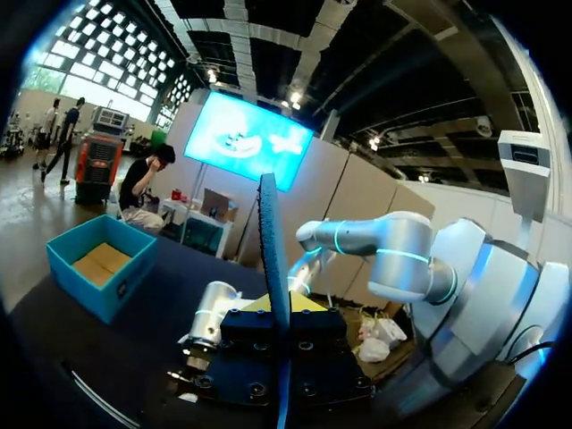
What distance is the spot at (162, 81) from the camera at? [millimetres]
The camera is 5226 mm from the spot at (162, 81).
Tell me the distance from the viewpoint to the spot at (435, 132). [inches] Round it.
Around 167 in.
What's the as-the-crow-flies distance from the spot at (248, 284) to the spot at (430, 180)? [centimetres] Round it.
They're about 837 cm apart.
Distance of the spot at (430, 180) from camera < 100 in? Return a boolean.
False
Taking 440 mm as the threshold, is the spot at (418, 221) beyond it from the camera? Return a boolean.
False
